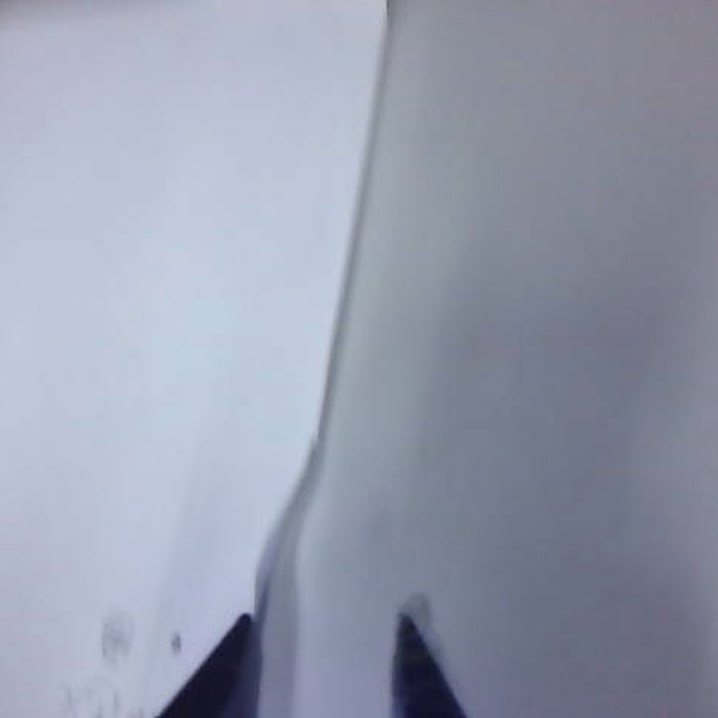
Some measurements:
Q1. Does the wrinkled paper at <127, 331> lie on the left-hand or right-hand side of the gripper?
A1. left

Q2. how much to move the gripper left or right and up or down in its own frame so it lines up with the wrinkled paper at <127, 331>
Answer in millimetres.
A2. 85 mm to the left, 35 mm down

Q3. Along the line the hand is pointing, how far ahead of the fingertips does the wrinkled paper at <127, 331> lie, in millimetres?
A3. 144 mm

